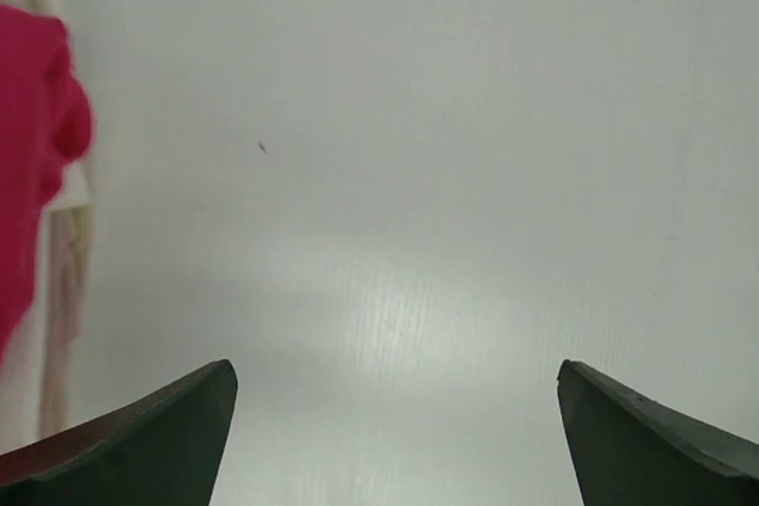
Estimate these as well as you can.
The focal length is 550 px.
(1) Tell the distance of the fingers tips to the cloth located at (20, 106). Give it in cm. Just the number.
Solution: 20.0
